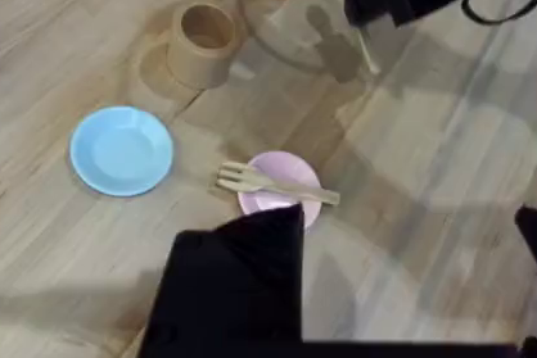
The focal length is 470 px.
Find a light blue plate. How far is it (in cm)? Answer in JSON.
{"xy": [122, 150], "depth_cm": 39.4}
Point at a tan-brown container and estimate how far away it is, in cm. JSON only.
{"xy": [204, 69], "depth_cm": 40.9}
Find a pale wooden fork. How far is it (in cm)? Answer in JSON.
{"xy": [242, 179], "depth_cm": 40.8}
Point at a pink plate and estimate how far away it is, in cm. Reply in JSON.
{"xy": [285, 167], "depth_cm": 43.6}
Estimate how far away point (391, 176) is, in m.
0.483
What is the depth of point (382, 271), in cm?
44.7
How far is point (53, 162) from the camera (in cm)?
37.5
